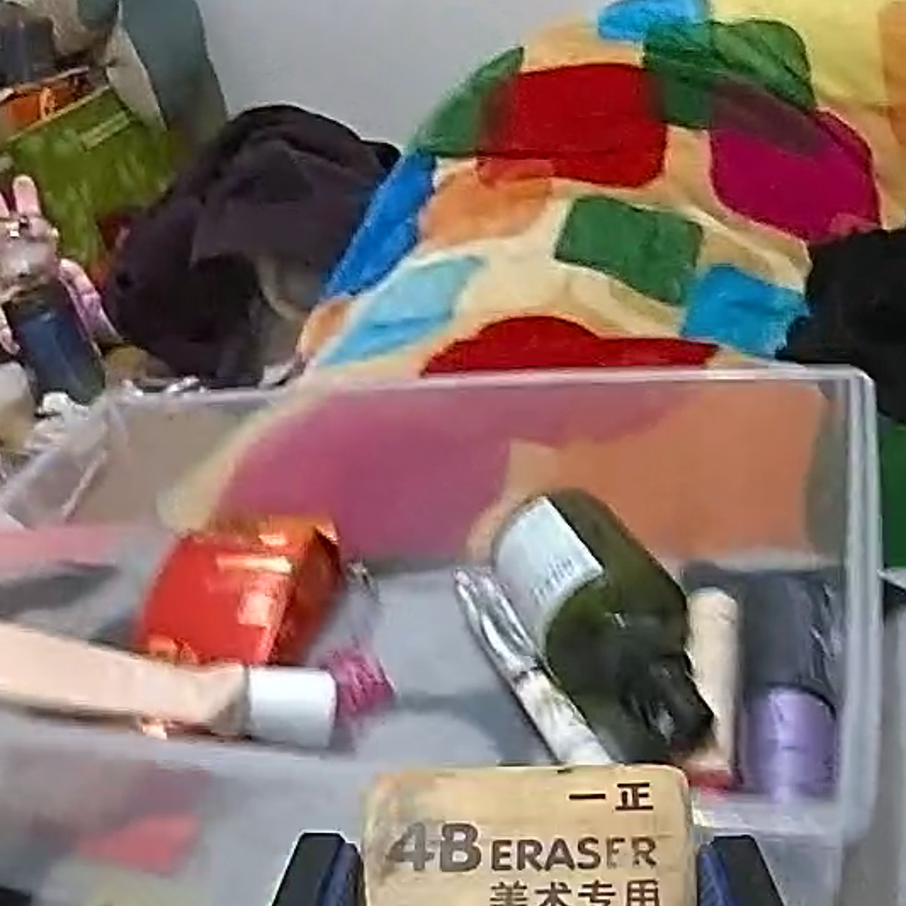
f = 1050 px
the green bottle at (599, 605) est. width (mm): 40
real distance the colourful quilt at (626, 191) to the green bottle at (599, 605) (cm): 57.8
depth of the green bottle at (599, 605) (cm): 26.7
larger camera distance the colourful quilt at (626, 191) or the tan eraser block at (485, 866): colourful quilt
